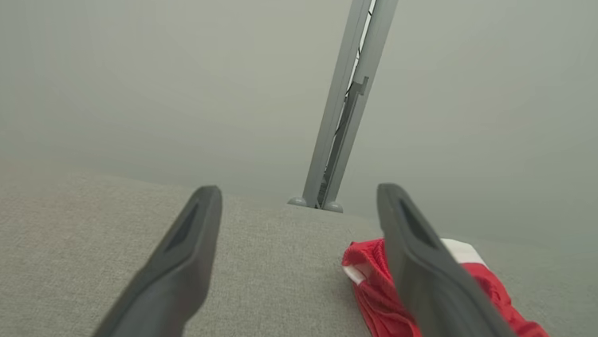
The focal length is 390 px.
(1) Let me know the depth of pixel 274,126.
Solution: 72.7 centimeters
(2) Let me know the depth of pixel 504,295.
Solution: 32.4 centimeters
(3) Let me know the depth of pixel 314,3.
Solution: 65.0 centimeters
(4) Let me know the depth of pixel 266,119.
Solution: 72.1 centimeters
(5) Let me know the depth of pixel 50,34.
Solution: 64.7 centimeters
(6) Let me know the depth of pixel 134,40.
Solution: 65.8 centimeters
